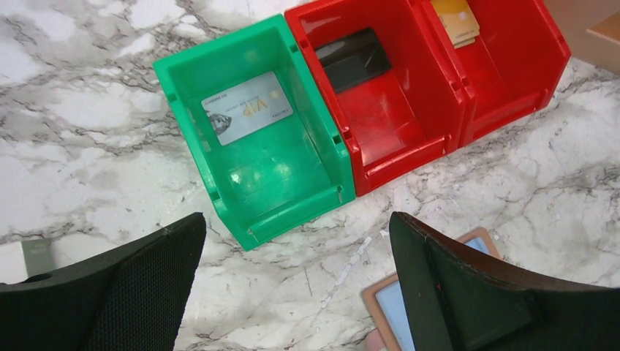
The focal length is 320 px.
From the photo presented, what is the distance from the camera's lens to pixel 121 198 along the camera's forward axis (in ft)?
1.06

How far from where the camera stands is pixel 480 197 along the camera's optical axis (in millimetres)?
363

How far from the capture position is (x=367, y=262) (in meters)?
0.34

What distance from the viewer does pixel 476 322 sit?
0.07 meters

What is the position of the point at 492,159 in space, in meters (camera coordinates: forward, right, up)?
(0.369, 0.210, 0.023)

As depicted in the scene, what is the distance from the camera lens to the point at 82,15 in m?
0.34

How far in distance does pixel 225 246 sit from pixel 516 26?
1.256ft

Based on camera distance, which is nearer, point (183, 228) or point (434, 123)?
point (183, 228)

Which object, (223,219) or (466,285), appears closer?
(466,285)

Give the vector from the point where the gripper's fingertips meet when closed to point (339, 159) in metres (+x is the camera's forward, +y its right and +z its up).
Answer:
(0.121, 0.030, 0.036)

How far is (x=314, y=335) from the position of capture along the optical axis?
33.1cm

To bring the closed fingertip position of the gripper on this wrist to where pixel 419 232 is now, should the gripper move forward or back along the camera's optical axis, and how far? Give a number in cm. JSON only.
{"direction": "back", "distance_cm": 3.5}

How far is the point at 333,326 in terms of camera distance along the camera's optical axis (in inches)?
13.15

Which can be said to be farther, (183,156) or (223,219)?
(183,156)

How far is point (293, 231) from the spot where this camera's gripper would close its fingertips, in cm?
19.3

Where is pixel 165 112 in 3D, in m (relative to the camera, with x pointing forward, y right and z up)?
(0.336, -0.157, 0.072)

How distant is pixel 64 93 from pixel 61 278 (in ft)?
1.13

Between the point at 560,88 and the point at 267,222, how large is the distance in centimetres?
39.0

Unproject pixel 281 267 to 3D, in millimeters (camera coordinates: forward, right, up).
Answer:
(334, -34, -93)

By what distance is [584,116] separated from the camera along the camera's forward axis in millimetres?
386

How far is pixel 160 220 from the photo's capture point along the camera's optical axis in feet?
1.07

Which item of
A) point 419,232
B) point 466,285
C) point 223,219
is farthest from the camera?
point 223,219

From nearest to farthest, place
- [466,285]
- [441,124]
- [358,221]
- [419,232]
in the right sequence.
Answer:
[466,285] → [419,232] → [441,124] → [358,221]

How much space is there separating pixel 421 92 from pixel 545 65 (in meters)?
0.13

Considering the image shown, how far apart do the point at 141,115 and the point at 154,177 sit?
0.07 m

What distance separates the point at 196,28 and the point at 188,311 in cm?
30.3

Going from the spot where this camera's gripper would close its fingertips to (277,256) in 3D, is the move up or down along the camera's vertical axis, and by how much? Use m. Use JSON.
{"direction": "down", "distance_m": 0.063}
